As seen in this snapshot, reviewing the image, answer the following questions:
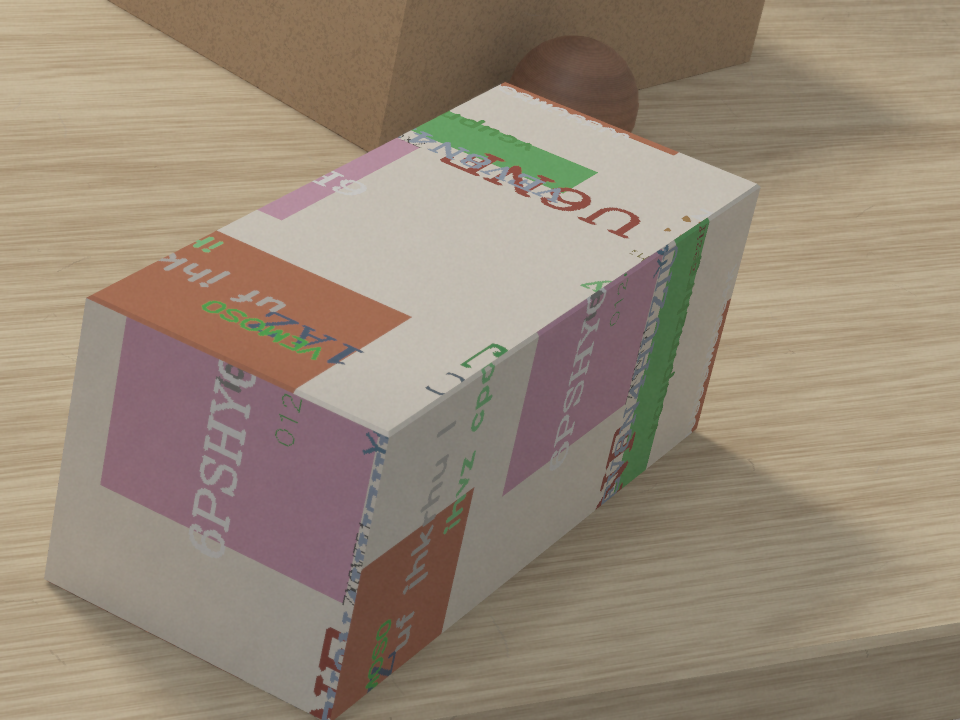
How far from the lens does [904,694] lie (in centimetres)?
70.1

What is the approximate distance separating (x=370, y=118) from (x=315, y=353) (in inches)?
10.74

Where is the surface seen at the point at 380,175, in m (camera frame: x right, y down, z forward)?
(-0.023, -0.043, 0.687)

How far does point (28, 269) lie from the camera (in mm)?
766

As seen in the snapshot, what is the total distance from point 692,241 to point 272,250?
0.363 ft

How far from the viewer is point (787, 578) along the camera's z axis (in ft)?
2.31

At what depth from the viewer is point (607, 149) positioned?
28.62 inches

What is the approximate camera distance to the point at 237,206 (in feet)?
2.70

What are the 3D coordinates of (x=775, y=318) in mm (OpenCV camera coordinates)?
(83, -12, 828)

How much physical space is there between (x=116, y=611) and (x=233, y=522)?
1.65 inches

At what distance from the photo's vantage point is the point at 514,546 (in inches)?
26.42

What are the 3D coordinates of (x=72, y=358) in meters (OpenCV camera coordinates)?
(-0.101, 0.000, 0.729)

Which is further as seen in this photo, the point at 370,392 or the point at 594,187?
the point at 594,187

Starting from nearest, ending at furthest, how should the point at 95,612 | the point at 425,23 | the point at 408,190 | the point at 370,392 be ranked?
the point at 370,392 < the point at 95,612 < the point at 408,190 < the point at 425,23

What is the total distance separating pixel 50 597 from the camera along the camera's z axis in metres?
0.64

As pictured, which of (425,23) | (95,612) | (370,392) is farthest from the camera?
(425,23)

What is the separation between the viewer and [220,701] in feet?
2.01

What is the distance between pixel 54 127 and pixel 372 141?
3.68 inches

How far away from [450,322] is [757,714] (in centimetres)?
12.4

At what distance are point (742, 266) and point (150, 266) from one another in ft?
0.89

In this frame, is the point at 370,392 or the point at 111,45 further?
the point at 111,45

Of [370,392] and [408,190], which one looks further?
[408,190]

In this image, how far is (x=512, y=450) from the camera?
64.5 cm
